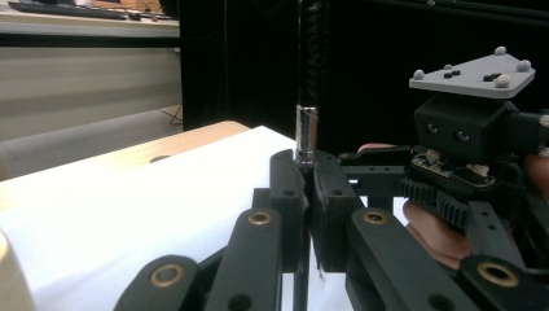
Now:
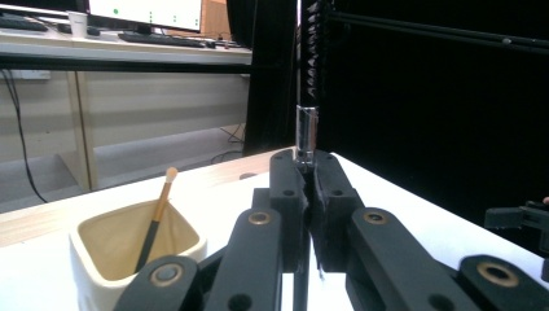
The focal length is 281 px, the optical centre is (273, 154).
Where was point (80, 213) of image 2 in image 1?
out of view
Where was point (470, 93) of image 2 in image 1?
[401, 57]
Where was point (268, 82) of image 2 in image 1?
[202, 56]
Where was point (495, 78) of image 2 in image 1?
[422, 41]
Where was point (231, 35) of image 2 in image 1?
[160, 6]
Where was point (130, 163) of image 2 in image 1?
[54, 157]
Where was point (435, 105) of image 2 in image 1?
[370, 71]
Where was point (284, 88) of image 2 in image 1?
[221, 62]
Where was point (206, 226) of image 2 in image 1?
[90, 224]
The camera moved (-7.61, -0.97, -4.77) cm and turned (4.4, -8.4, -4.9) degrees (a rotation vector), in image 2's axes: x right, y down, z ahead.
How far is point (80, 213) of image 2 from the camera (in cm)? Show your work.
Match in image 1: out of view, so can't triangulate
Depth by eye: about 38.9 cm
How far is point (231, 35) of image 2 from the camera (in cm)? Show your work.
Match in image 1: (160, 6)
Lens distortion: small
Without the rotation = (160, 6) rotated by (-4.4, 8.4, 4.9) degrees = (220, 31)
Parallax in x = 220 - 231 = -11 px
Pixels from centre = 220 - 273 = -53 px
Depth = (focal length * move right - pixels from centre * move ahead) / parallax = (281 * (-7.61) - (-53) * (-4.77)) / (-11) = (-2138.41 - 252.81) / (-11) = -2391.22 / (-11) = 217.4 cm
